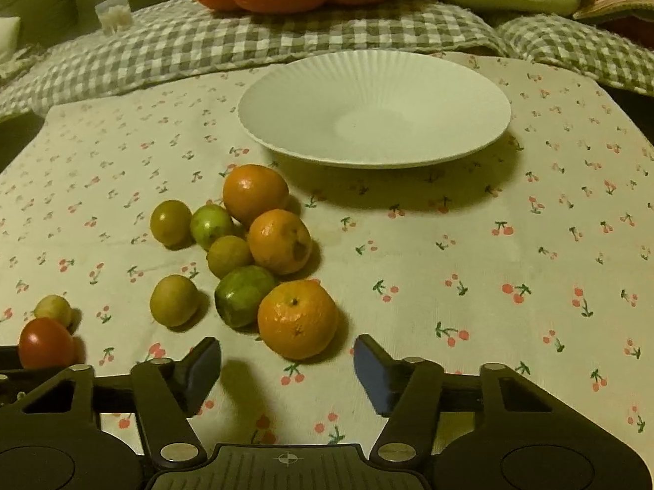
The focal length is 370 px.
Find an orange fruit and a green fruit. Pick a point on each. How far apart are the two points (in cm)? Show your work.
Orange fruit: pixel (298, 316), depth ~ 15.6 cm
Green fruit: pixel (243, 289), depth ~ 17.7 cm
Difference across the image ~ 2.8 cm
Depth difference = 17.7 - 15.6 = 2.1 cm
Straight-line distance = sqrt(difference across the image**2 + depth difference**2) = sqrt(2.8**2 + 2.1**2) = 3.5 cm
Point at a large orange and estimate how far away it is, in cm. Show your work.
Position in the image: (278, 237)
Edges: (269, 210), (291, 273)
Size in pixels = sqrt((291 - 269)**2 + (273 - 210)**2) = 67 px
Real size ~ 3.5 cm
Distance from the camera = focal length * real size / size in pixels = 370 * 3.5 / 67 = 19.3 cm
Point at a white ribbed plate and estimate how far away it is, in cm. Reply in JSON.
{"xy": [375, 107], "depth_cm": 30.4}
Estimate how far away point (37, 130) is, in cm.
53.4
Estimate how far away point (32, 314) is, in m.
0.220
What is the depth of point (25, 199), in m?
0.329
